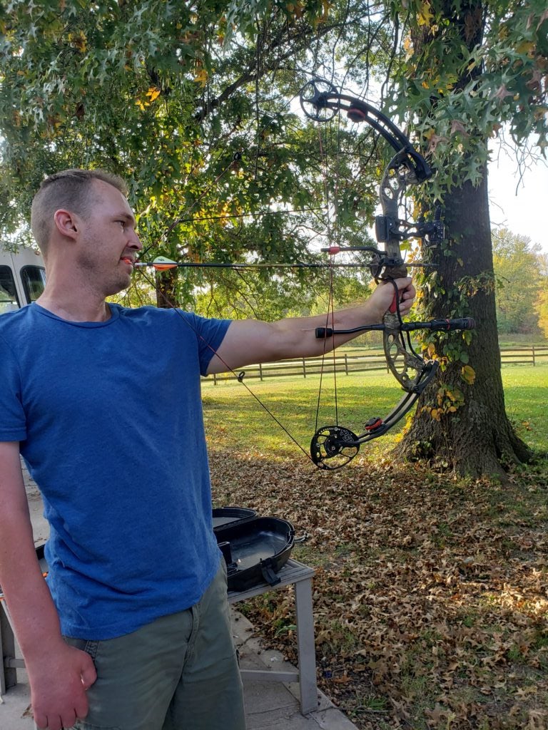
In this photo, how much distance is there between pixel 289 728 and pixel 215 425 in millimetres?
11220

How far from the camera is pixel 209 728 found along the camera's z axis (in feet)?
5.54

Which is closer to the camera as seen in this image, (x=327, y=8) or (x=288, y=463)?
(x=327, y=8)

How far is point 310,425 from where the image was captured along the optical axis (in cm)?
1248

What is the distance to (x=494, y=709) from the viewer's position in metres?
2.91

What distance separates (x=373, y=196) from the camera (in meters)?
6.80

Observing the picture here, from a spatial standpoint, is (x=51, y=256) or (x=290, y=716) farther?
(x=290, y=716)

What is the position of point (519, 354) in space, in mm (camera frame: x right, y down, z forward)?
(13187, -555, 31531)

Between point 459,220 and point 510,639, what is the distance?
427 centimetres

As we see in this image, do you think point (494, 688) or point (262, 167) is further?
point (262, 167)

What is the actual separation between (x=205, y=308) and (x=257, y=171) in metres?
4.97

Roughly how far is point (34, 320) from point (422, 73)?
12.3 ft

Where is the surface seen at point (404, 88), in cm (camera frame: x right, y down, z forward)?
(80, -169, 359)

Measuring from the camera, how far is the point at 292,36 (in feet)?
21.7

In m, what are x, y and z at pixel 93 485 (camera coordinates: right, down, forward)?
(-0.47, 0.31, 1.51)

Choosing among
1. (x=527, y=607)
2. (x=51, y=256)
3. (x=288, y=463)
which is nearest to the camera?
(x=51, y=256)

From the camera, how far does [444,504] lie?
19.2 ft

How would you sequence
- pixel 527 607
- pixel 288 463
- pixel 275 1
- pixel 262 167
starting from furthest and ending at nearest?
pixel 288 463 > pixel 262 167 > pixel 275 1 > pixel 527 607

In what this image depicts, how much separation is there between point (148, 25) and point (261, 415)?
11678mm

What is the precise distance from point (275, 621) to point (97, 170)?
311 centimetres

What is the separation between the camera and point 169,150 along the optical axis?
584 cm

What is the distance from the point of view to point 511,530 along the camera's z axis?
5.22 metres

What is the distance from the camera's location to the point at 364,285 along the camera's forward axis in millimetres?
13289
